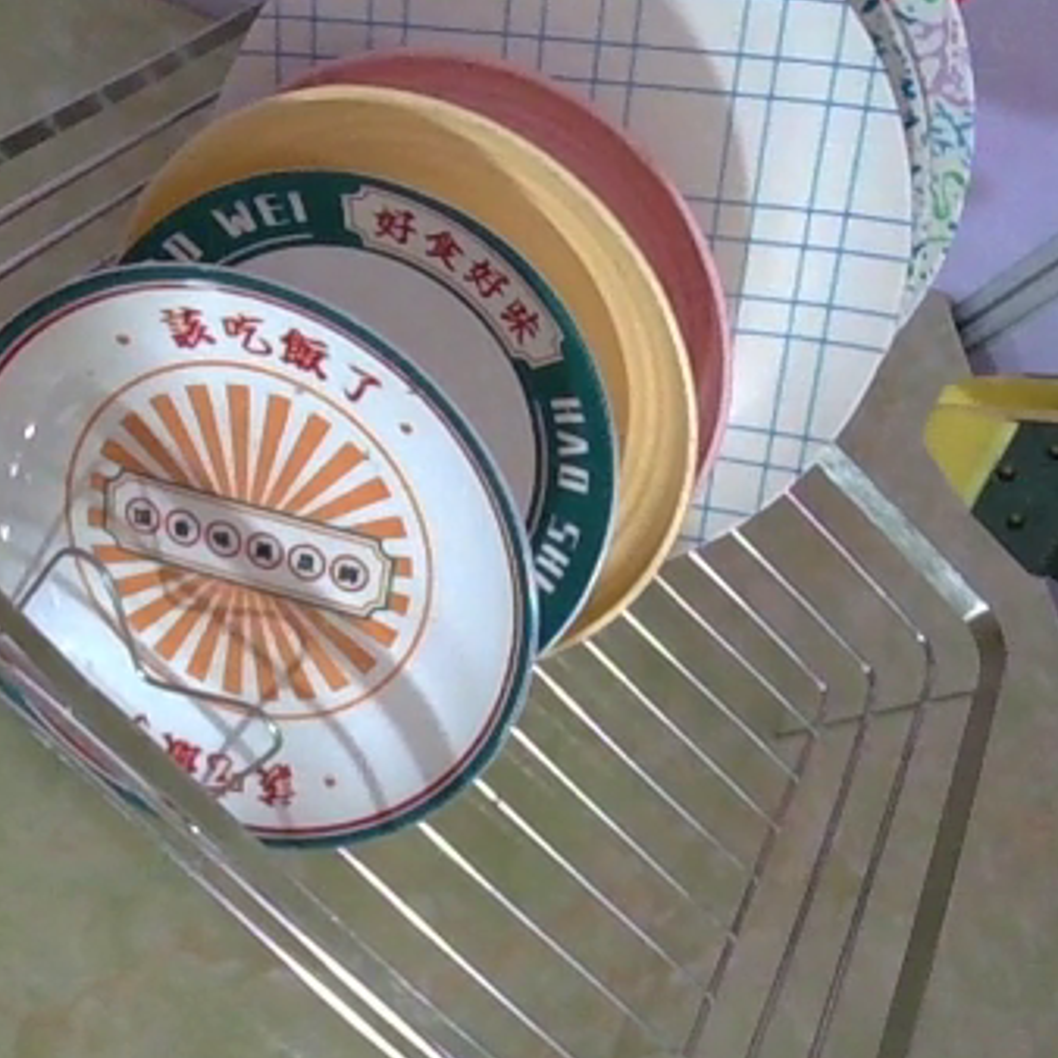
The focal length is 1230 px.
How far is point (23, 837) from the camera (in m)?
0.39
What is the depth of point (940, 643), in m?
0.71
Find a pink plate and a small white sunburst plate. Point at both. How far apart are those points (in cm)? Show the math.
Pink plate: at (493, 89), depth: about 35.5 cm
Small white sunburst plate: at (298, 527), depth: about 34.9 cm
Gap in the image plane: about 13.8 cm
Depth gap = 35.5 - 34.9 = 0.6 cm
Distance = sqrt(gap in the image plane^2 + depth gap^2) = sqrt(13.8^2 + 0.6^2) = 13.8 cm
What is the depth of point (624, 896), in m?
0.51
